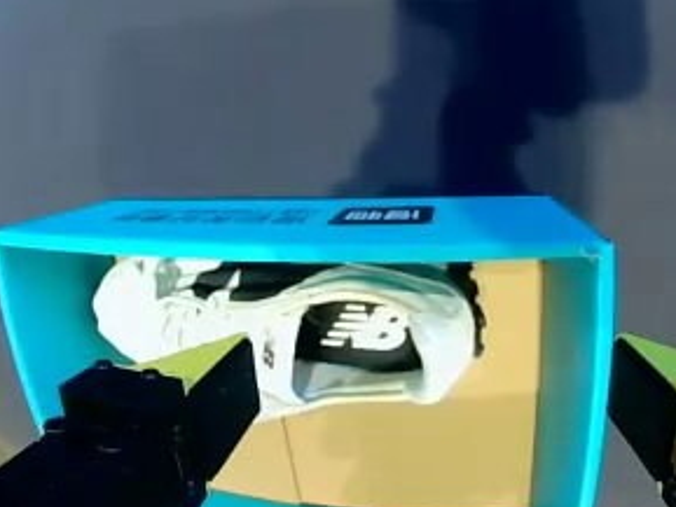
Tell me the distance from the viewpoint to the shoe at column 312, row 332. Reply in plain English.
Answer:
Measured from the camera, the shoe at column 312, row 332 is 33.6 centimeters away.
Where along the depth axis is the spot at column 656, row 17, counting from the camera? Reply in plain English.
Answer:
The estimated depth of the spot at column 656, row 17 from the camera is 27.2 centimeters.
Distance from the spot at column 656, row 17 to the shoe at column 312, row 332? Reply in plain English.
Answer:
Taking depth into account, the shoe at column 312, row 332 and the spot at column 656, row 17 are 33.5 centimeters apart.
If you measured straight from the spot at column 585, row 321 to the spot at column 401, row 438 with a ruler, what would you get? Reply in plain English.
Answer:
The straight-line distance between the spot at column 585, row 321 and the spot at column 401, row 438 is 22.2 centimeters.
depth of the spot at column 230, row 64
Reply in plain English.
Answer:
Along the camera's viewing axis, the spot at column 230, row 64 is 35.3 centimeters out.
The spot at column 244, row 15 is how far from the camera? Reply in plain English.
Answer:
The spot at column 244, row 15 lies at roughly 34.2 centimeters from the camera.
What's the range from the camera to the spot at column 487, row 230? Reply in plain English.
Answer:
In this image, the depth of the spot at column 487, row 230 is roughly 23.4 centimeters.
